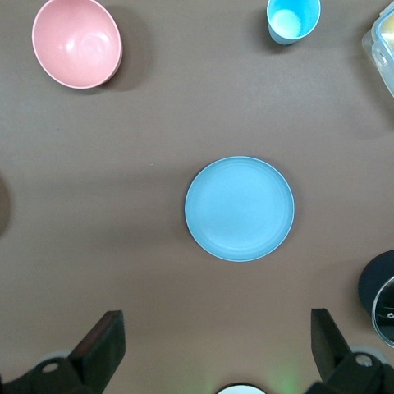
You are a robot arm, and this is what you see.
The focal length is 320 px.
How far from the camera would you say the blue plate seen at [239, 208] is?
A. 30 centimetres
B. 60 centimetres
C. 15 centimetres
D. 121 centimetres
B

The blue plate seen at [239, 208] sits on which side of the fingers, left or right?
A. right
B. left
A

